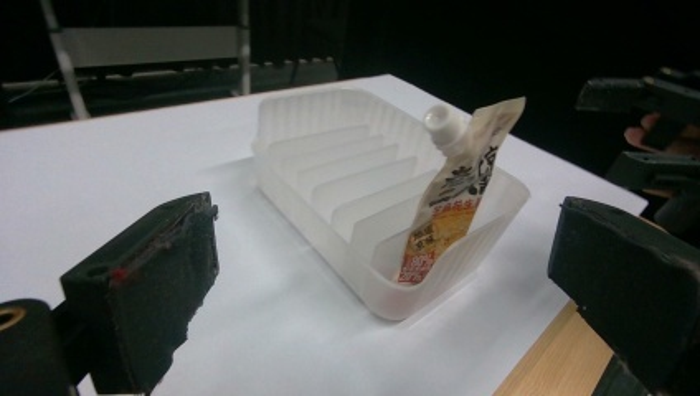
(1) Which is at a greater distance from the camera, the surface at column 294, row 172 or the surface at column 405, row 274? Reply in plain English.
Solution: The surface at column 294, row 172 is deeper.
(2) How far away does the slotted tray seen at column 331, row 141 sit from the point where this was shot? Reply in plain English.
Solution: Roughly 14.5 inches.
